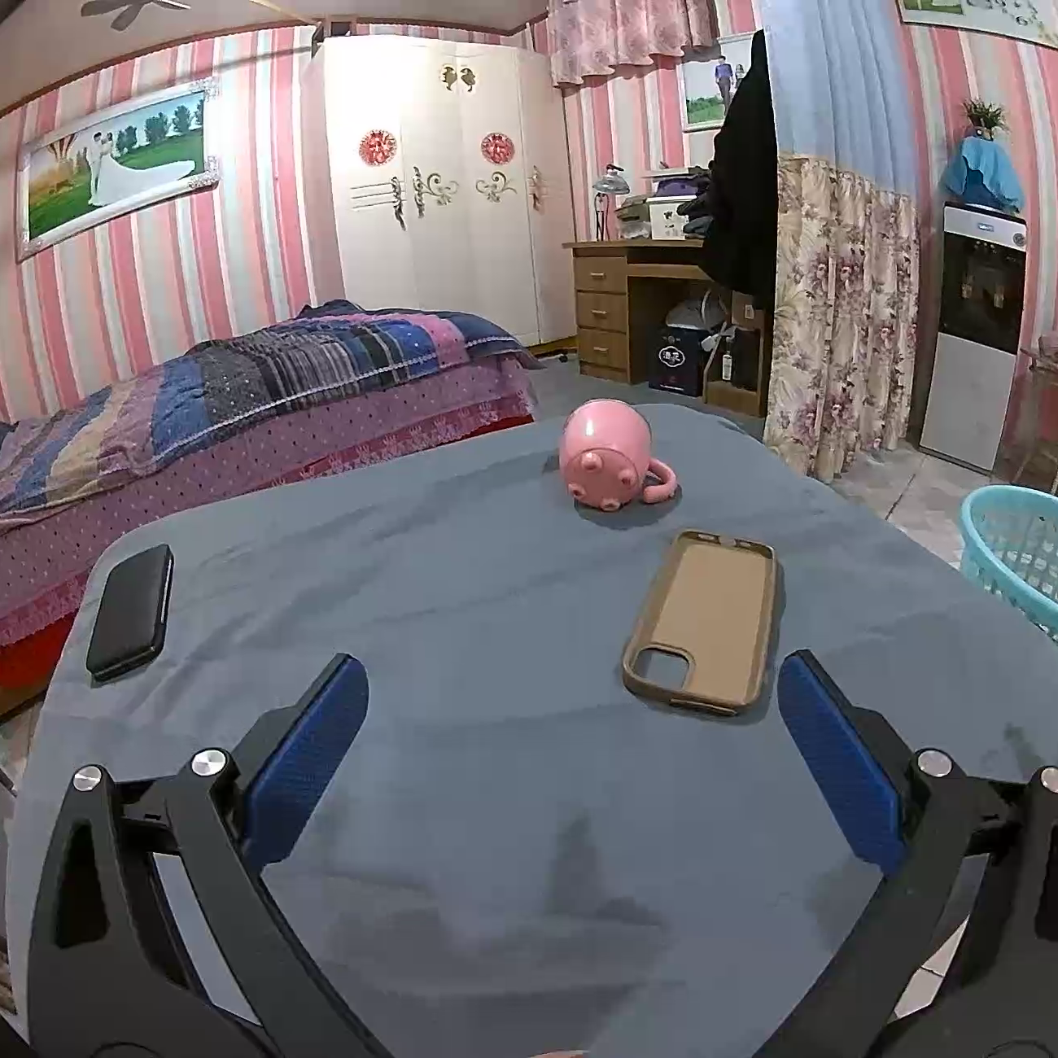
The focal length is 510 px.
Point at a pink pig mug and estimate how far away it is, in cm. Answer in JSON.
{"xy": [609, 465], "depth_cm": 38.6}
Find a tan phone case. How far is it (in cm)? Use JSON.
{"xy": [706, 619], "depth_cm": 29.1}
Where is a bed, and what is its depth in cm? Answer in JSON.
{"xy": [229, 408], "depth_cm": 94.0}
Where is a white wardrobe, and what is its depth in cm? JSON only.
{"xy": [440, 204], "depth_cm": 231.0}
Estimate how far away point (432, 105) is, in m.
1.994
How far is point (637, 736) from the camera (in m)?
0.228
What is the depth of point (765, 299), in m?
1.597
